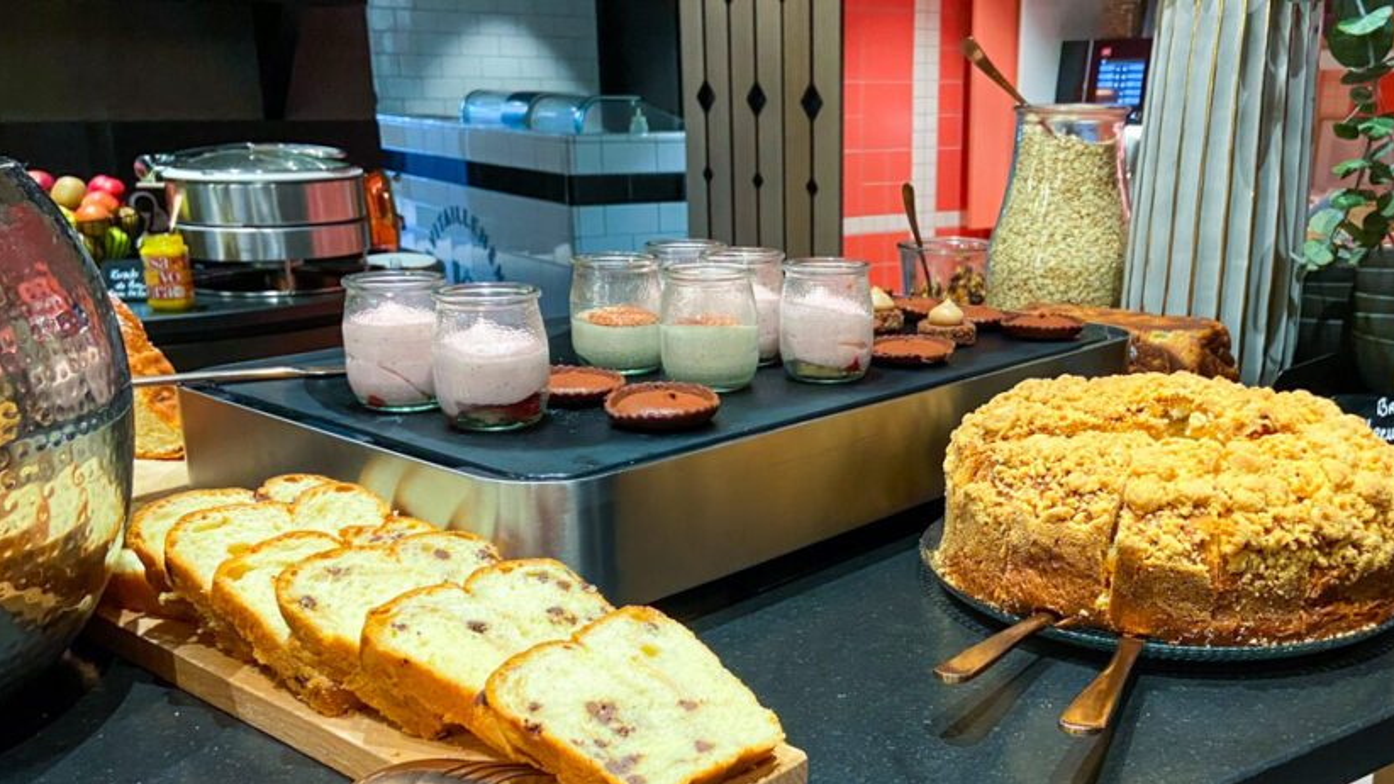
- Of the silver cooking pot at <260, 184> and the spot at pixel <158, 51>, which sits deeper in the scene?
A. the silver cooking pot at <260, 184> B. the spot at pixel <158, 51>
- B
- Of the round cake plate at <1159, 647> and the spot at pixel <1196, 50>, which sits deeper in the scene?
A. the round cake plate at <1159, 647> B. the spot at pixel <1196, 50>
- B
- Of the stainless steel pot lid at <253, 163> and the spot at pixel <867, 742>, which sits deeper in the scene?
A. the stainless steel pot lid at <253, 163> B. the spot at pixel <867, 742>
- A
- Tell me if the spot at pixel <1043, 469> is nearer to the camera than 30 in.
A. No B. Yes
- A
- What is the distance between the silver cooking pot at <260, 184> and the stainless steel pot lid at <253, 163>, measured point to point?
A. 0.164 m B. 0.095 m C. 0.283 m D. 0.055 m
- D
